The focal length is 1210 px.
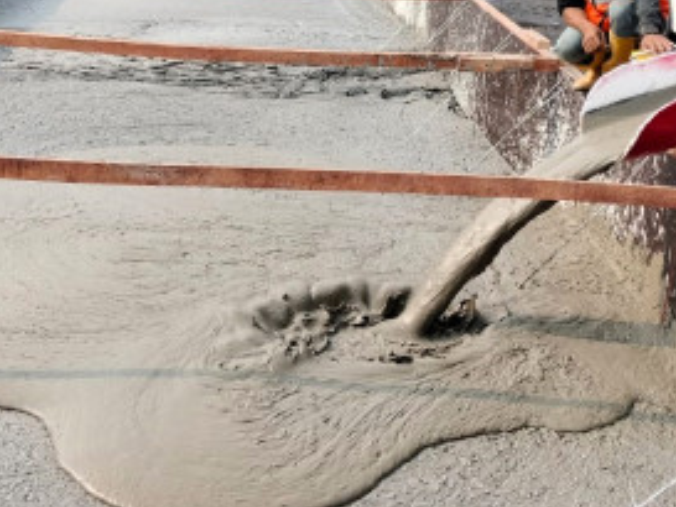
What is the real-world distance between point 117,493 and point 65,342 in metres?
1.01

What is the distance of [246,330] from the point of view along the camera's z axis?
443cm

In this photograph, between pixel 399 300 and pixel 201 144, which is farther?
pixel 201 144

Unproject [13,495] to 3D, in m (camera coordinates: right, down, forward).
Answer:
(-0.96, 0.72, 3.51)

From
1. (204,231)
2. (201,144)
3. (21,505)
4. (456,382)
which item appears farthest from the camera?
(201,144)

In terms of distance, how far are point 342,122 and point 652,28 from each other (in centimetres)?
296

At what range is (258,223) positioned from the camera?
5.64m

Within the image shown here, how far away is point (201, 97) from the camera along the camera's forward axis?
28.0ft

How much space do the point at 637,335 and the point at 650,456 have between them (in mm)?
865

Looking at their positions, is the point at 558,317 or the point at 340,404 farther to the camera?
the point at 558,317

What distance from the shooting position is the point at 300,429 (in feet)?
12.8

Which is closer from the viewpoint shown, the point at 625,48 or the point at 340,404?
the point at 340,404

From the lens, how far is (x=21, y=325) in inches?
178

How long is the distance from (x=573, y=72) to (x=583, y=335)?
78.7 inches

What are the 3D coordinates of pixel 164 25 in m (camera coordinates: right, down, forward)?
(-1.65, -2.16, 11.43)

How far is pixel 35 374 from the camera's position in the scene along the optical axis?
418cm

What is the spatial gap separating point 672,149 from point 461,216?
1592 mm

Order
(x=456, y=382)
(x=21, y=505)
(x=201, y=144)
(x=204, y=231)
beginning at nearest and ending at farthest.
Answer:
1. (x=21, y=505)
2. (x=456, y=382)
3. (x=204, y=231)
4. (x=201, y=144)

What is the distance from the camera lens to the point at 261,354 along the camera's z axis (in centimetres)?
429

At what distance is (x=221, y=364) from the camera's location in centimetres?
421

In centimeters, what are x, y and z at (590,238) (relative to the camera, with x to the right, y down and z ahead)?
(117, -7, 571)

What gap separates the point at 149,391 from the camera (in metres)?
4.03

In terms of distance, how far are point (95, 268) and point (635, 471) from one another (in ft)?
7.72
